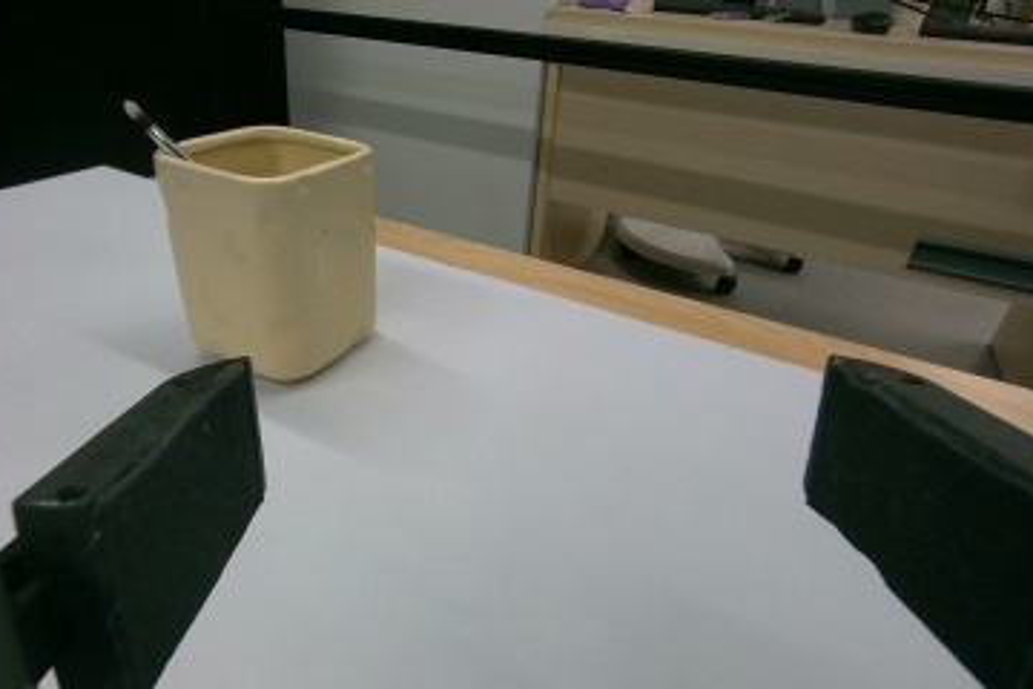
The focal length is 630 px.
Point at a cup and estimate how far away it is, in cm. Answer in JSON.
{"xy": [271, 248], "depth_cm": 27.2}
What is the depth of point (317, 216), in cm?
28.2
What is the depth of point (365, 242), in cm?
32.1
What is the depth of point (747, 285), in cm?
192.9
